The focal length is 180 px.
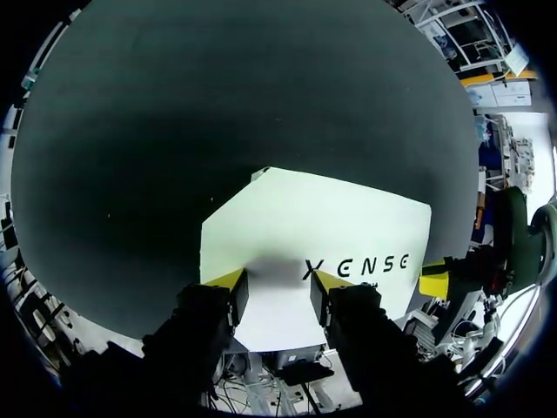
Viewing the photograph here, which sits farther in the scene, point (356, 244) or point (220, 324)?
point (356, 244)

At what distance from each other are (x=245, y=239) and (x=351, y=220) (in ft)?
0.27

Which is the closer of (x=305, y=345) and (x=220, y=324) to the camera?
(x=220, y=324)

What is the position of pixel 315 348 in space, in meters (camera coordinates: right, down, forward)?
(0.202, 0.822, 0.796)

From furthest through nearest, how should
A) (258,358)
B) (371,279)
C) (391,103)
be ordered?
1. (258,358)
2. (391,103)
3. (371,279)

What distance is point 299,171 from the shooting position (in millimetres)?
153

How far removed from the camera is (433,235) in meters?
0.23

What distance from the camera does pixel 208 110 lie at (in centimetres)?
12.6

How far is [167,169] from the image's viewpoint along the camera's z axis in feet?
0.40

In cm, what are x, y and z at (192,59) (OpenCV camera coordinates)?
(-7.9, -13.1, 11.3)

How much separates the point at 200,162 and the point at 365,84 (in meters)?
0.20

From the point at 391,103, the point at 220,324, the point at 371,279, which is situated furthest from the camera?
the point at 391,103

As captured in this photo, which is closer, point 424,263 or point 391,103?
point 391,103

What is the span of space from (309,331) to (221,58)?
10.20 inches

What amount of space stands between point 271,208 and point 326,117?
105mm

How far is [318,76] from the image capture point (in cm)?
14.6

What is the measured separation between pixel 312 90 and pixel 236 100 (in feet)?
0.24

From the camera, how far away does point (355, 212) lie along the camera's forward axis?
0.14 metres

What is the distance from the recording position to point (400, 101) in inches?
7.07

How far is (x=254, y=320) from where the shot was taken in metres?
0.13

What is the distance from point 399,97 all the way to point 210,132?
0.24 m

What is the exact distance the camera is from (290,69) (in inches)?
5.44

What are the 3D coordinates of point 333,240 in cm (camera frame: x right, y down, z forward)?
(4.1, 2.7, 13.4)
